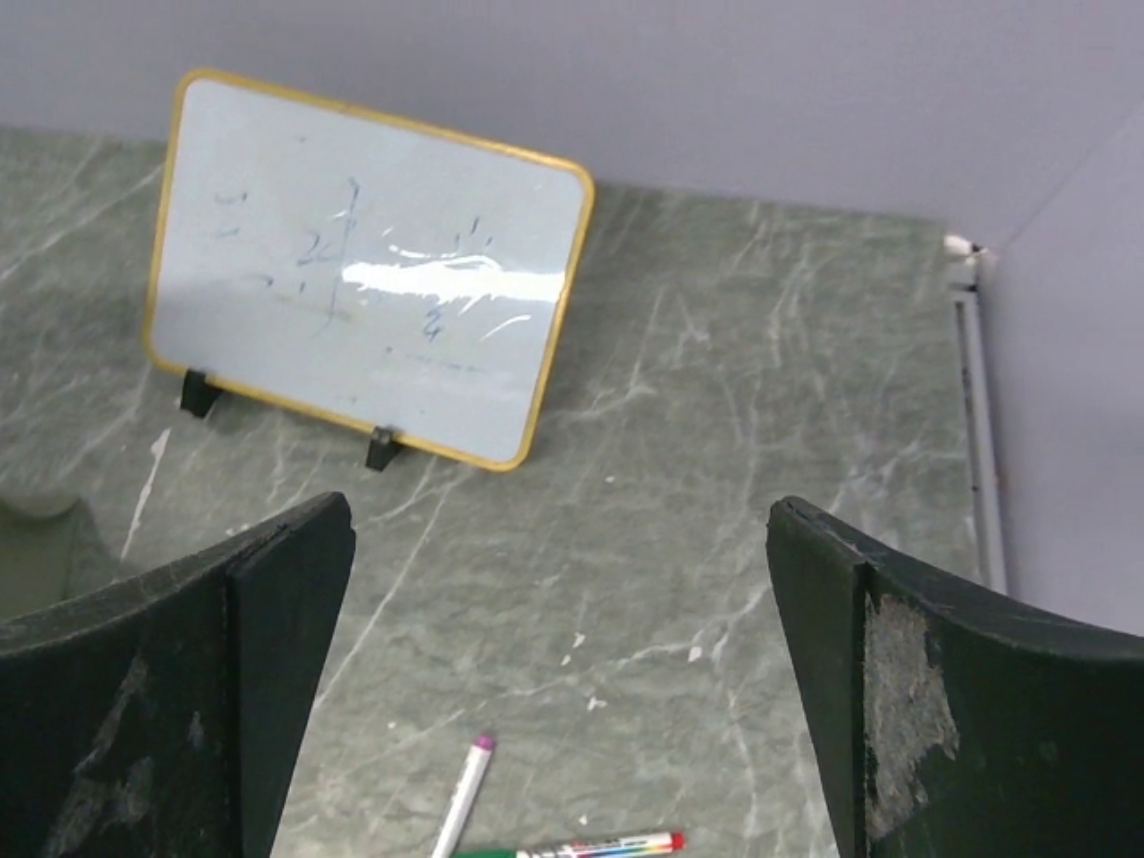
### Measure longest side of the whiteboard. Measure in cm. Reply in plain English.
I'd guess 29.9 centimeters.

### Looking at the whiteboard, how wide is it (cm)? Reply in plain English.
Approximately 21.1 centimeters.

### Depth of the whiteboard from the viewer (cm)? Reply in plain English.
The camera is 48.1 centimeters from the whiteboard.

